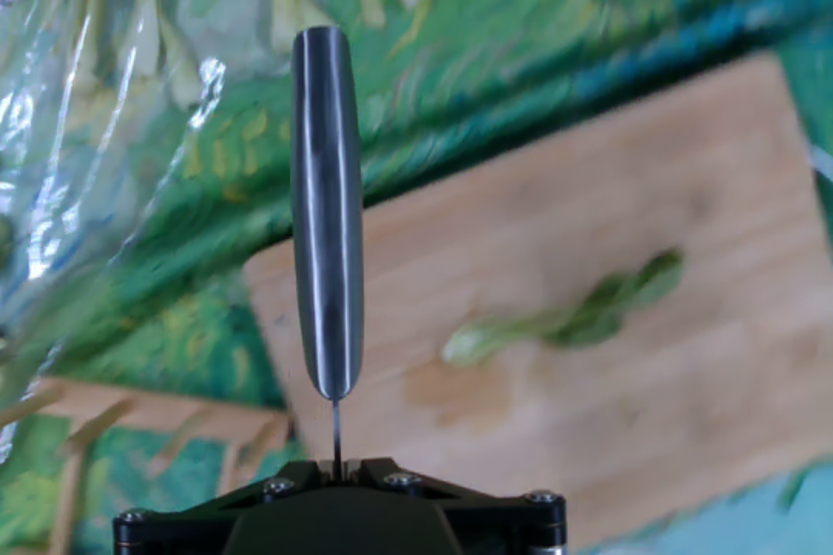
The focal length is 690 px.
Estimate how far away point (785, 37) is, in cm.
41.6
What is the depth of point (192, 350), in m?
0.432
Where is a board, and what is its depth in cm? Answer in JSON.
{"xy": [710, 232], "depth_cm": 40.9}
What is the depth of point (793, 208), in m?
0.408
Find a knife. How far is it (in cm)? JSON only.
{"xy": [329, 216], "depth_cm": 16.1}
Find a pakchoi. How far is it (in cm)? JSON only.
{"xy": [571, 315], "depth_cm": 41.0}
